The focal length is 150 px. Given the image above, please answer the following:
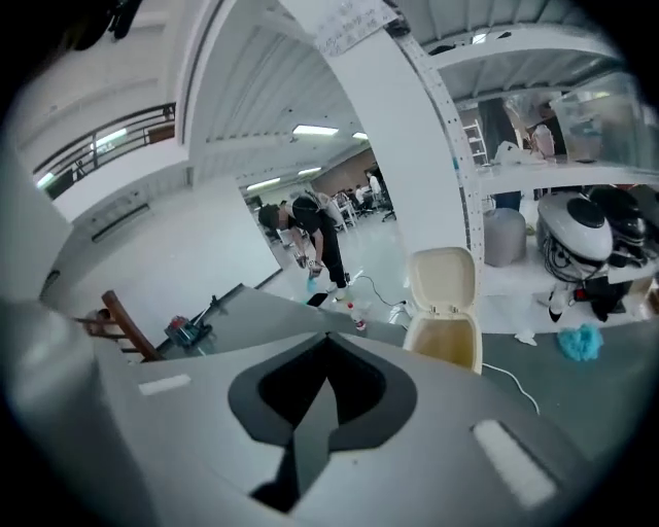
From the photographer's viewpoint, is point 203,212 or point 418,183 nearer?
point 418,183

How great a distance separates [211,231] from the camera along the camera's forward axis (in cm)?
286.9

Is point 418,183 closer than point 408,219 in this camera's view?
Yes

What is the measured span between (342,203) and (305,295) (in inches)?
120.71

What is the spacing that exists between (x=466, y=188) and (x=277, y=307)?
6.546ft

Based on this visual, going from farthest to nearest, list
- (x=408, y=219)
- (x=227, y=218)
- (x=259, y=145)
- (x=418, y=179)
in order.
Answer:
(x=227, y=218), (x=259, y=145), (x=408, y=219), (x=418, y=179)

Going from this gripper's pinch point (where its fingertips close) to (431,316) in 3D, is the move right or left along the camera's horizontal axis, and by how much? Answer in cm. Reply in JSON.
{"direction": "right", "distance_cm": 34.4}

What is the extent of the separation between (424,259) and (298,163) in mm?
4946

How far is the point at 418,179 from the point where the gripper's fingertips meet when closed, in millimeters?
503

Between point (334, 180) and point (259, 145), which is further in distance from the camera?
point (334, 180)

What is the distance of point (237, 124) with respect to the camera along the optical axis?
174.6 centimetres

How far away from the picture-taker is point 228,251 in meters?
3.121

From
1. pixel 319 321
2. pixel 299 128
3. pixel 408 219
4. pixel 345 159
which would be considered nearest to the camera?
pixel 408 219

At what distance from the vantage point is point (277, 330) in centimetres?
140.2

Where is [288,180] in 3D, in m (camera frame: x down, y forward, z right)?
(-2.285, 4.280, -1.160)

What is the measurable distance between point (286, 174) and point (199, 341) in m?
4.256

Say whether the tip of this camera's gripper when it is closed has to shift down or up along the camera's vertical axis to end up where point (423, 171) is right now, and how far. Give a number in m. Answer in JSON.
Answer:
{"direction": "up", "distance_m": 0.309}

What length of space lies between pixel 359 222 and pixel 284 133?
123.10 inches

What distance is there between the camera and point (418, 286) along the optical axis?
435 millimetres

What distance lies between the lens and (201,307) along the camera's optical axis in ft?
8.786

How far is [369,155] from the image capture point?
3.908 metres

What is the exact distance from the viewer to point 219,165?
2558 mm

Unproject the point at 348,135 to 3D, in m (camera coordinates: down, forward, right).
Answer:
(-3.481, 3.743, 0.590)

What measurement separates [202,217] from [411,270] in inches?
150.05

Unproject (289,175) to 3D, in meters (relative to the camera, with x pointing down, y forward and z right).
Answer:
(-2.339, 4.073, -1.083)

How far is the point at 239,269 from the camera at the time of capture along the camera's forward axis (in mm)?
3296

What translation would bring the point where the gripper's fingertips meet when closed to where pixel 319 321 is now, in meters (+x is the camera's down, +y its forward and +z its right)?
(0.502, 1.173, -0.063)
